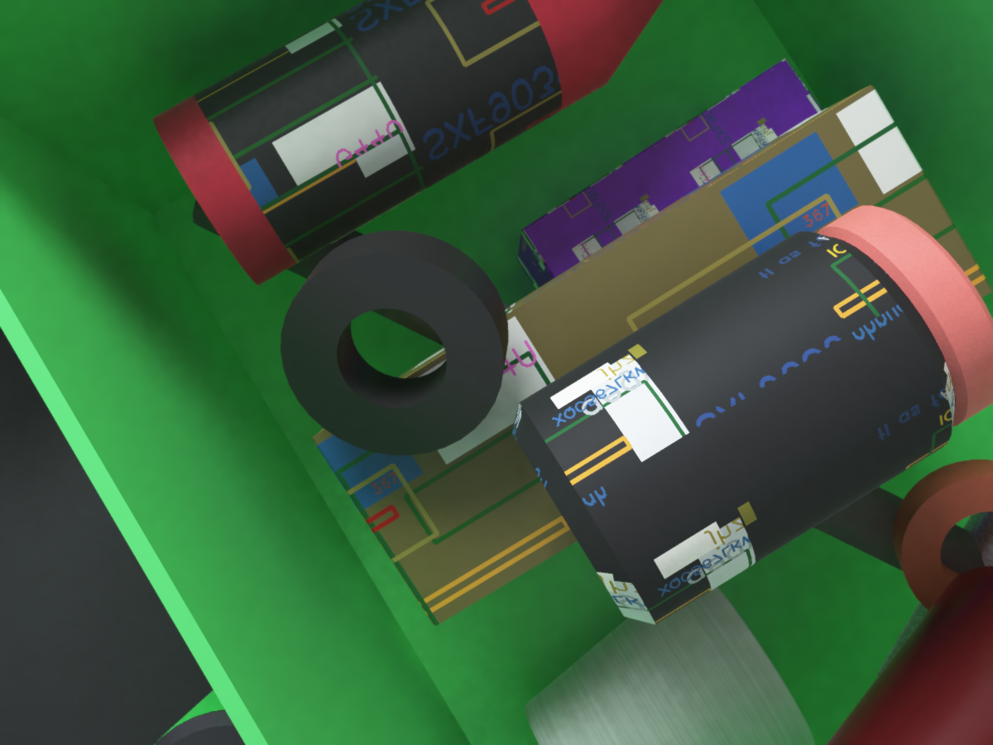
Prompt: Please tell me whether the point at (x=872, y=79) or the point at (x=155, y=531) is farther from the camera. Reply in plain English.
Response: The point at (x=872, y=79) is more distant.

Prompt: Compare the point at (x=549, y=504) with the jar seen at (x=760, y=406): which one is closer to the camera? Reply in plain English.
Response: That's the jar seen at (x=760, y=406).

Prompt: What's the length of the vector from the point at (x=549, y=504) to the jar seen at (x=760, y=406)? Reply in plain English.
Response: Somewhere around 9.8 centimeters.

